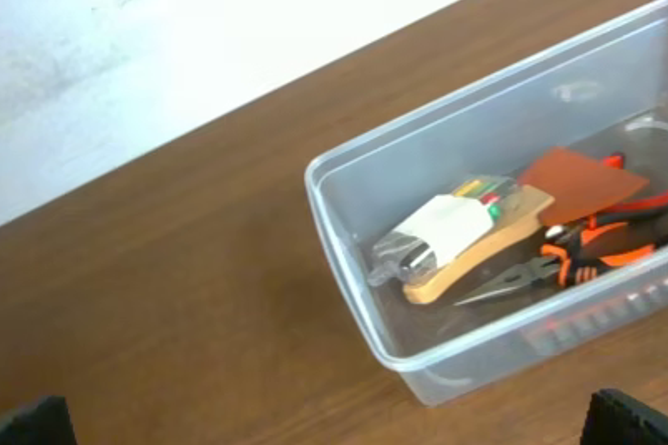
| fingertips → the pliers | 0.336 m |
